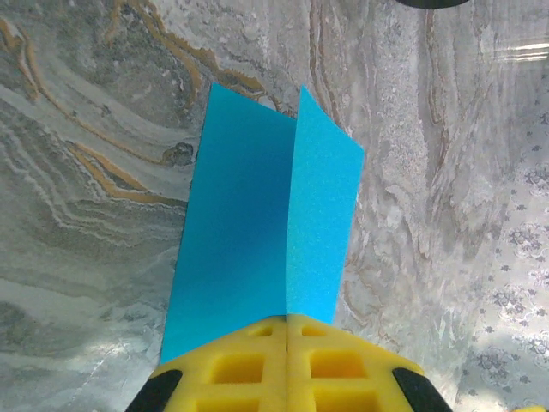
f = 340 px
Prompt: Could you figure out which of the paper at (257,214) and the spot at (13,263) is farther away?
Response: paper at (257,214)

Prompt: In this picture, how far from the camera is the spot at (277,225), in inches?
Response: 4.7

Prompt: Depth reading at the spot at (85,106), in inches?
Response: 3.0

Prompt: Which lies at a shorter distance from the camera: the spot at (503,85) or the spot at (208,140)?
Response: spot at (208,140)

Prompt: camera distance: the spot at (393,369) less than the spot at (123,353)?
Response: yes

